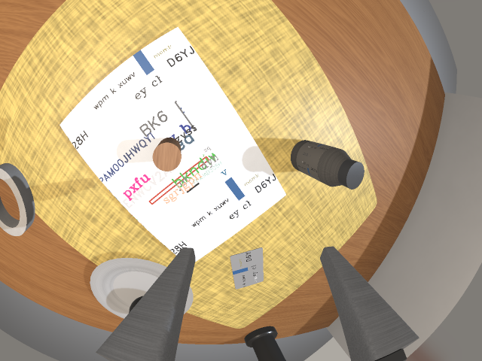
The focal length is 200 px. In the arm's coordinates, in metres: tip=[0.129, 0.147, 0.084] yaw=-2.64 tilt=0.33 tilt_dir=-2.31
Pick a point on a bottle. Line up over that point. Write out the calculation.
Bottle: at (327, 164)
Where the gripper would land: (213, 177)
Error right in the picture ≈ 0.112 m
Error up in the picture ≈ 0.023 m
Picture right, in the arm's axes = (cos(yaw), sin(yaw)) = (cos(-2.64), sin(-2.64)) = (-0.877, -0.481)
Picture up, in the arm's axes = (-sin(yaw), cos(yaw)) = (0.481, -0.877)
Move = error right × picture right + error up × picture up = 0.112 × (-0.877, -0.481) + 0.023 × (0.481, -0.877) = (-0.087, -0.074) m
Target = tip + move = (0.129, 0.147) + (-0.087, -0.074) = (0.042, 0.073) m
Length of the move = √((-0.087)² + (-0.074)²) = 0.114 m
Lined up before the move (within 0.02 m)? 0.114 ≥ 0.02, so no
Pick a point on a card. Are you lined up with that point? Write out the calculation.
Card: at (248, 268)
Where the gripper would land: (213, 177)
Error right in the picture ≈ 0.052 m
Error up in the picture ≈ -0.167 m
Picture right, in the arm's axes = (cos(yaw), sin(yaw)) = (cos(-2.64), sin(-2.64)) = (-0.877, -0.481)
Picture up, in the arm's axes = (-sin(yaw), cos(yaw)) = (0.481, -0.877)
Move = error right × picture right + error up × picture up = 0.052 × (-0.877, -0.481) + (-0.167) × (0.481, -0.877) = (-0.126, 0.121) m
Target = tip + move = (0.129, 0.147) + (-0.126, 0.121) = (0.003, 0.268) m
Length of the move = √((-0.126)² + 0.121²) = 0.175 m
Lined up (within 0.02 m)? 0.175 ≥ 0.02, so no
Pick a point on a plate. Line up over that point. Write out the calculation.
Plate: at (126, 283)
Where the gripper would land: (213, 177)
Error right in the picture ≈ -0.150 m
Error up in the picture ≈ -0.163 m
Picture right, in the arm's axes = (cos(yaw), sin(yaw)) = (cos(-2.64), sin(-2.64)) = (-0.877, -0.481)
Picture up, in the arm's axes = (-sin(yaw), cos(yaw)) = (0.481, -0.877)
Move = error right × picture right + error up × picture up = -0.150 × (-0.877, -0.481) + (-0.163) × (0.481, -0.877) = (0.053, 0.215) m
Target = tip + move = (0.129, 0.147) + (0.053, 0.215) = (0.182, 0.362) m
Length of the move = √(0.053² + 0.215²) = 0.221 m
Lined up before the move (within 0.02 m)? 0.221 ≥ 0.02, so no
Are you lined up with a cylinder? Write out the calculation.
Cylinder: at (167, 154)
Where the gripper would land: (213, 177)
Error right in the picture ≈ -0.046 m
Error up in the picture ≈ 0.039 m
Picture right, in the arm's axes = (cos(yaw), sin(yaw)) = (cos(-2.64), sin(-2.64)) = (-0.877, -0.481)
Picture up, in the arm's axes = (-sin(yaw), cos(yaw)) = (0.481, -0.877)
Move = error right × picture right + error up × picture up = -0.046 × (-0.877, -0.481) + 0.039 × (0.481, -0.877) = (0.059, -0.012) m
Target = tip + move = (0.129, 0.147) + (0.059, -0.012) = (0.188, 0.135) m
Length of the move = √(0.059² + (-0.012)²) = 0.060 m
Lined up (within 0.02 m)? 0.060 ≥ 0.02, so no
